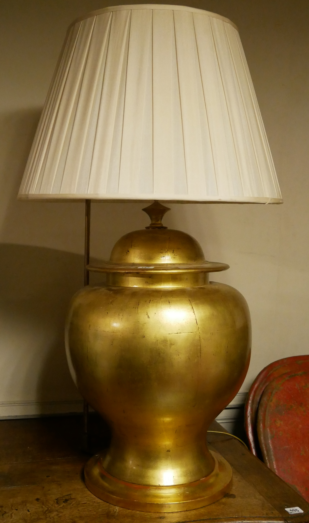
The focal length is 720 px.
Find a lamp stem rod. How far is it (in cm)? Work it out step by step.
Pixel: (87, 283)
Edges: (85, 451), (87, 200)
Apparent span = sqrt((87 - 85)^2 + (451 - 200)^2) = 251 px
Actual span: about 53.2 cm
Depth = focal length * actual span / apparent span = 720 * 53.2 / 251 = 152.6 cm
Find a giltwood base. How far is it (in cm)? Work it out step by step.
Pixel: (159, 493)
Edges: (88, 488), (230, 489)
Apparent span = sqrt((230 - 88)^2 + (489 - 488)^2) = 142 px
Actual span: about 25.3 cm
Depth = focal length * actual span / apparent span = 720 * 25.3 / 142 = 128.3 cm
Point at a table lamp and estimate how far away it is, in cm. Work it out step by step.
Pixel: (157, 275)
Edges: (150, 4), (161, 509)
Apparent span = sqrt((161 - 150)^2 + (509 - 4)^2) = 505 px
Actual span: about 85.2 cm
Depth = focal length * actual span / apparent span = 720 * 85.2 / 505 = 121.5 cm
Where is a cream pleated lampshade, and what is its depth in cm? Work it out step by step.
Pixel: (150, 113)
Edges: (42, 115), (259, 113)
Apparent span = sqrt((259 - 42)^2 + (115 - 113)^2) = 217 px
Actual span: about 35.4 cm
Depth = focal length * actual span / apparent span = 720 * 35.4 / 217 = 117.5 cm
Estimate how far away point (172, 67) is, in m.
1.16
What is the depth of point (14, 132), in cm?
165.4
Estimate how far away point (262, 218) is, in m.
1.82
